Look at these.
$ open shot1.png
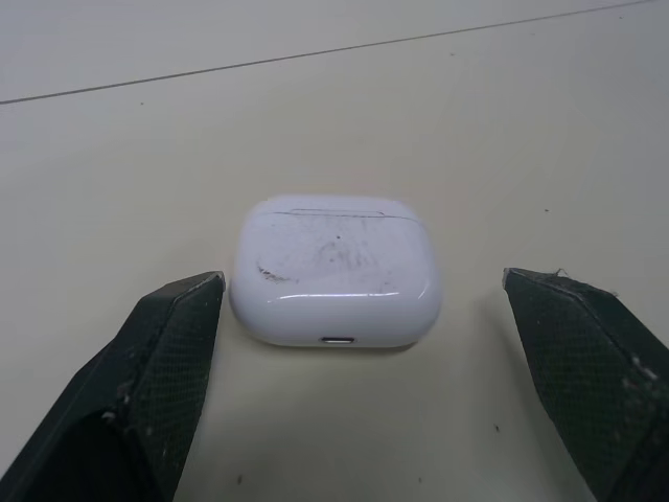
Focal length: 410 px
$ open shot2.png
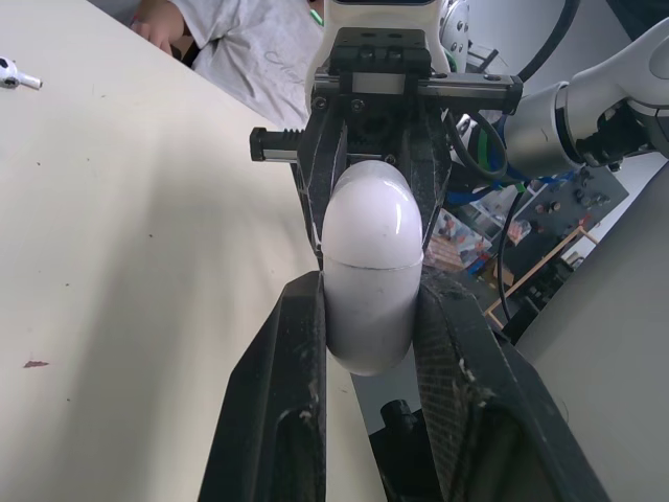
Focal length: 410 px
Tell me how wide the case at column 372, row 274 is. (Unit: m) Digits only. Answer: 0.02
